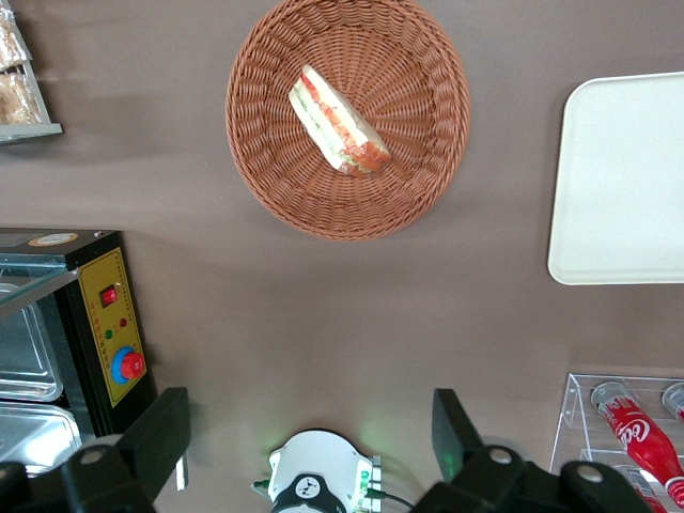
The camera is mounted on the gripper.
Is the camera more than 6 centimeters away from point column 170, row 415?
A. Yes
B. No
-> A
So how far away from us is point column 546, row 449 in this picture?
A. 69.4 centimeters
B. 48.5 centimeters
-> A
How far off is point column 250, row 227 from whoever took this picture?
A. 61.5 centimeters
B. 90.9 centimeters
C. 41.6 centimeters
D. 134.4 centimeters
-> A
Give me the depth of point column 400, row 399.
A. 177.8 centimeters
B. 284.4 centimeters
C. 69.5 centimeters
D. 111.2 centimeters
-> C
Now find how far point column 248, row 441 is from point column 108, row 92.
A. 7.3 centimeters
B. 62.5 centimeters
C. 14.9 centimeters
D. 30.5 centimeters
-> B
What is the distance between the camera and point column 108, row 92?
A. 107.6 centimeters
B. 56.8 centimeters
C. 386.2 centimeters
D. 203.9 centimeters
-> B
